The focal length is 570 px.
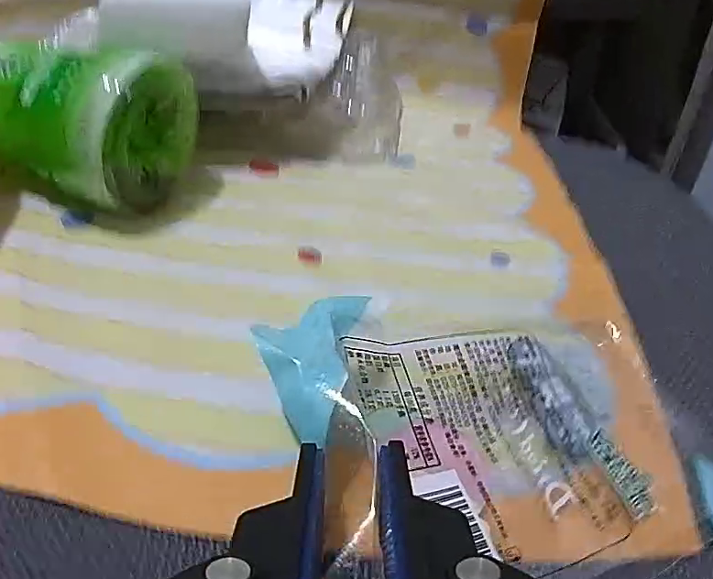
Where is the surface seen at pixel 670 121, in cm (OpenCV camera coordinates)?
(35.4, -19.5, 55.0)

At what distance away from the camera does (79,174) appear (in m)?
0.20

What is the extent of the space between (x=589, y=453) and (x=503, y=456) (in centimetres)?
2.9

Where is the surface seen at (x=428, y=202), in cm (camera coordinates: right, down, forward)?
(3.5, -4.2, 27.2)

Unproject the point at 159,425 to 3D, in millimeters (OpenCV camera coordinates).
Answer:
(-57, 39, 152)

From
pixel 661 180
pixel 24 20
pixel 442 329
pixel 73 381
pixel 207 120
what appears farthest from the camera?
pixel 24 20

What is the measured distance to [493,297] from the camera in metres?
0.22

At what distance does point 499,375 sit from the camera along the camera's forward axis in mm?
183

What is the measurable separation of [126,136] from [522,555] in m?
0.20

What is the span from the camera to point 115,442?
145 millimetres

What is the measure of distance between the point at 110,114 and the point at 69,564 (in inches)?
6.03

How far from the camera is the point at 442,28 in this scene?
0.37 metres

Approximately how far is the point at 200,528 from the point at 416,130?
282mm

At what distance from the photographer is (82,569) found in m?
0.12

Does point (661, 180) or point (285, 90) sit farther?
point (661, 180)

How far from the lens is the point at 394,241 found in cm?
24.2

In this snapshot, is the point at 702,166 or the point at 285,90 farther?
the point at 702,166

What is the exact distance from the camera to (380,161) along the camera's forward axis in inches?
12.01

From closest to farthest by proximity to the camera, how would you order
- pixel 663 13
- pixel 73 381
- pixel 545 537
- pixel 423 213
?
pixel 545 537 < pixel 73 381 < pixel 423 213 < pixel 663 13

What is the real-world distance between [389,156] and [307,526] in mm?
254

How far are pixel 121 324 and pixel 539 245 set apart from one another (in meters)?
0.18

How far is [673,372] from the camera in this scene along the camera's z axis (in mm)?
188

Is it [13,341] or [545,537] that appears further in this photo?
[13,341]
